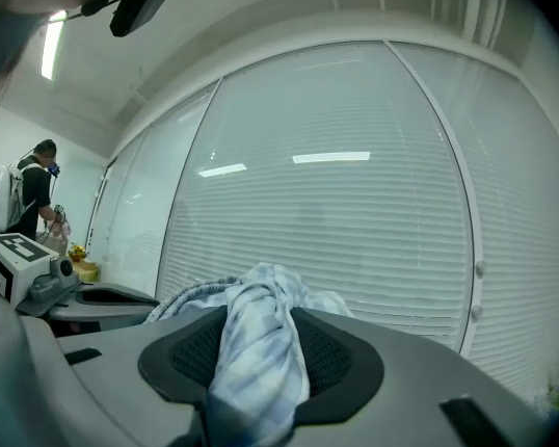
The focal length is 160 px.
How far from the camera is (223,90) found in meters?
0.758

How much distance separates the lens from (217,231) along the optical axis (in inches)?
19.67

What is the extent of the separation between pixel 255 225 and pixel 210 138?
1.704 ft

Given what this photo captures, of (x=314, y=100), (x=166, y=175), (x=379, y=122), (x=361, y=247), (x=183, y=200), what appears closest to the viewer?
(x=361, y=247)

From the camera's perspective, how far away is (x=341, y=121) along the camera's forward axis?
462 mm

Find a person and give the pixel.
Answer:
[30, 185]

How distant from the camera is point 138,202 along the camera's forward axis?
760 millimetres

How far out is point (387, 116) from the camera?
41.3 cm

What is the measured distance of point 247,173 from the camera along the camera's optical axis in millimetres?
523

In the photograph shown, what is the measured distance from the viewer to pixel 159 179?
2.369 ft

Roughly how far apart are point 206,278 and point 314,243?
1.181 ft

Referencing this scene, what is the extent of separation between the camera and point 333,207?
405 millimetres

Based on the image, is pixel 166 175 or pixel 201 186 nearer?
pixel 201 186

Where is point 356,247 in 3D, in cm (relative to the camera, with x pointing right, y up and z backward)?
(18.7, -5.8, -36.2)

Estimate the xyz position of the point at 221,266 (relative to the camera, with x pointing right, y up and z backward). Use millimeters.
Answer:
(-179, -136, -459)

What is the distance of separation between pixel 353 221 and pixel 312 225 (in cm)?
10.5

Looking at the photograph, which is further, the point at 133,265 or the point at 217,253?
the point at 133,265

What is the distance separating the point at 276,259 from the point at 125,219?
1132 mm
